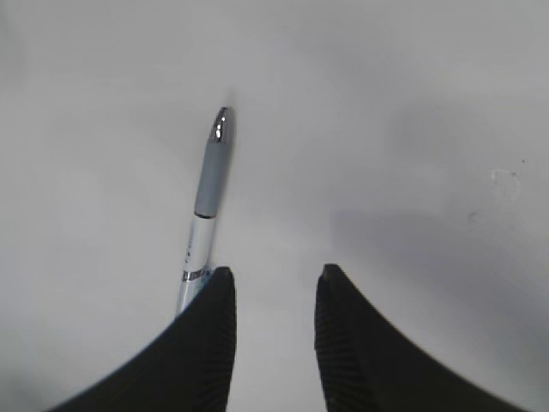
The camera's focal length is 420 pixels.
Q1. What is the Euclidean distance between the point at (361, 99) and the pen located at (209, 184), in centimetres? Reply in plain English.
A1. Just about 8.2 centimetres.

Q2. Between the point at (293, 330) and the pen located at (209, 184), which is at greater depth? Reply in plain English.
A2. My answer is the point at (293, 330).

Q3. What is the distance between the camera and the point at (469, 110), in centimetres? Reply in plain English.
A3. Roughly 18.4 centimetres from the viewpoint.

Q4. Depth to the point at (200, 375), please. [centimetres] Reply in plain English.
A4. 6.9 centimetres.

